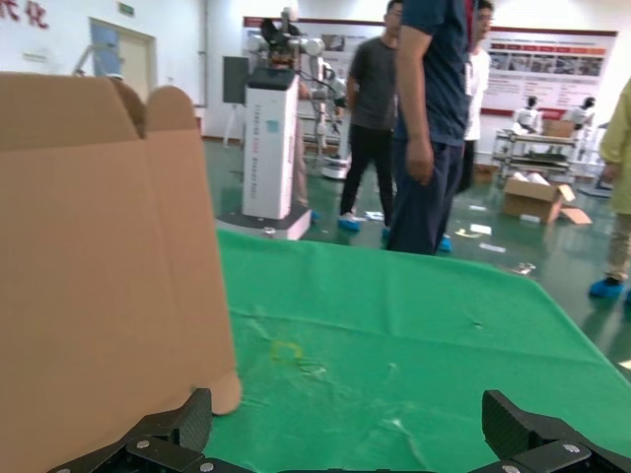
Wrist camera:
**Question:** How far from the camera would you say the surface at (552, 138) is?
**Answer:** Approx. 4.72 m

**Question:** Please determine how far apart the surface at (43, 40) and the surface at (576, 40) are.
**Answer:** Approx. 6.63 m

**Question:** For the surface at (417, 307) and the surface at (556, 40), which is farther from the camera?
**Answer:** The surface at (556, 40)

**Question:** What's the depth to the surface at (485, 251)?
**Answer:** Approx. 2.85 m

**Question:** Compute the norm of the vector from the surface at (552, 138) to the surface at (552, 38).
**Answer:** Approx. 1.49 m

